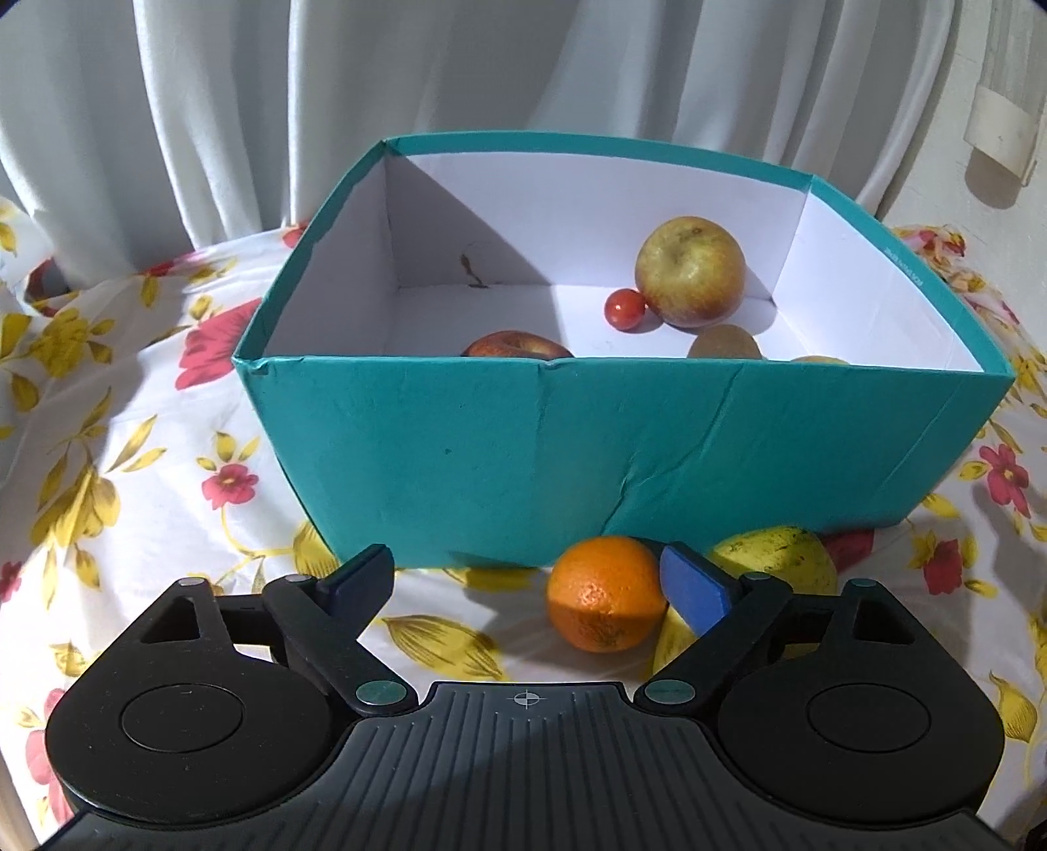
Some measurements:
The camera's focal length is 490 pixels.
Query: Calling sorted(objects, key=lambda o: o.y) on pixel coordinates with y pointing down, which is last, the orange located at column 605, row 601 or the kiwi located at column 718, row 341?
Result: the orange
Query: If y grows downward from the top of the photo, does the orange located at column 605, row 601 have a bigger y than the kiwi?
Result: yes
